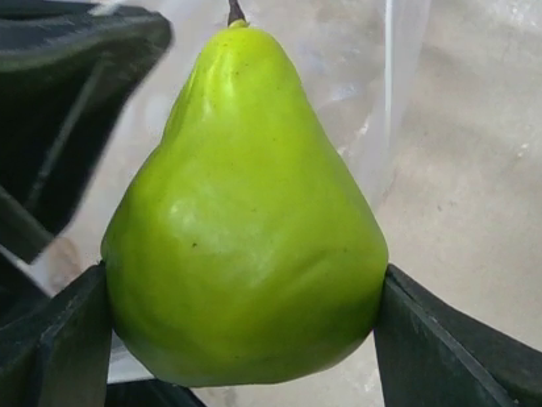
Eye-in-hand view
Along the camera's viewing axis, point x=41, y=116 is 0.146 meters out.
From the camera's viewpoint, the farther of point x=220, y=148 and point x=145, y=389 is point x=145, y=389.
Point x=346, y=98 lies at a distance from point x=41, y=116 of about 0.275 meters.
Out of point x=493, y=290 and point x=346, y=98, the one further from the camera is point x=346, y=98.
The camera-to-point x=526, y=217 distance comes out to 0.319 meters.
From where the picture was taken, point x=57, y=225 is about 0.164 meters away.
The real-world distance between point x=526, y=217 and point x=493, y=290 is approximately 0.044 meters.
